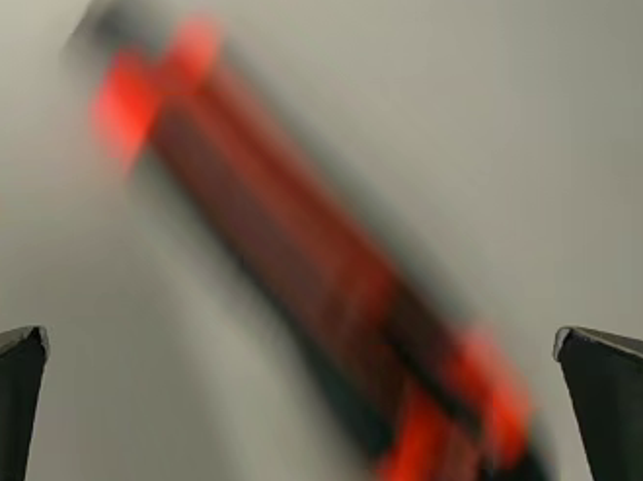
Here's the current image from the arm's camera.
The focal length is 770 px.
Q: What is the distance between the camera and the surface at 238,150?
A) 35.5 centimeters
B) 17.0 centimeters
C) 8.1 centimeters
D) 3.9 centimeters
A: B) 17.0 centimeters
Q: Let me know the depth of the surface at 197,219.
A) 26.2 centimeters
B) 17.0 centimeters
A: B) 17.0 centimeters
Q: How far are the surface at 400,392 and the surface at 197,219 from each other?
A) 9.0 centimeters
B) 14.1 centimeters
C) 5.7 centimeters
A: C) 5.7 centimeters
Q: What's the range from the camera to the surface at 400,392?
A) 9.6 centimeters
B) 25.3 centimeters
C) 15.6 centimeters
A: C) 15.6 centimeters
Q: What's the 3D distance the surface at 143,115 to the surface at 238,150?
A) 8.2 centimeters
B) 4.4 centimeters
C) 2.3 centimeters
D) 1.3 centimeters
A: C) 2.3 centimeters
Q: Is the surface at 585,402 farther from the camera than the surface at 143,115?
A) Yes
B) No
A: B) No
